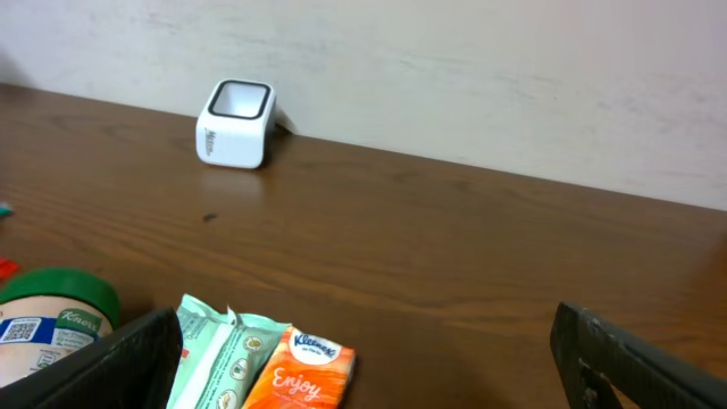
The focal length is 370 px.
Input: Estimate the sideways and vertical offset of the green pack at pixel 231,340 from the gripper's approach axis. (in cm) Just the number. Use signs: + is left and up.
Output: (8.5, -11.0)
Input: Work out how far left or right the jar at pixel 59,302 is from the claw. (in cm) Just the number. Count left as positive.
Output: 17.2
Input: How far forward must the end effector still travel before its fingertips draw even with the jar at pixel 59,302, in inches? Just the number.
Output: 3.6
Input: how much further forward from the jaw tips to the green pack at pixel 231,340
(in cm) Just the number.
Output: 10.8
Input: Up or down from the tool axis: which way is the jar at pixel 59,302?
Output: down
